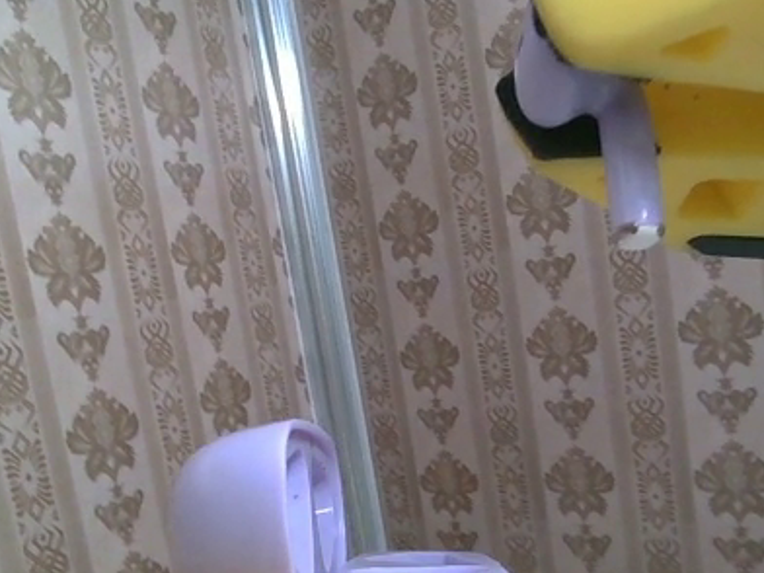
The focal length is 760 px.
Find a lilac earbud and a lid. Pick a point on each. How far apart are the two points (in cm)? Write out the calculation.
Lilac earbud: pixel (556, 90), depth ≈ 8.9 cm
Lid: pixel (256, 497), depth ≈ 7.3 cm
Gap across the image ≈ 5.6 cm
Depth gap = 8.9 - 7.3 = 1.6 cm
Straight-line distance = √(gap across the image² + depth gap²) = √(5.6² + 1.6²) = 5.8 cm
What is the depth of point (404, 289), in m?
0.78
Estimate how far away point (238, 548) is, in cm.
7.4
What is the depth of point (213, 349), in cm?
70.6
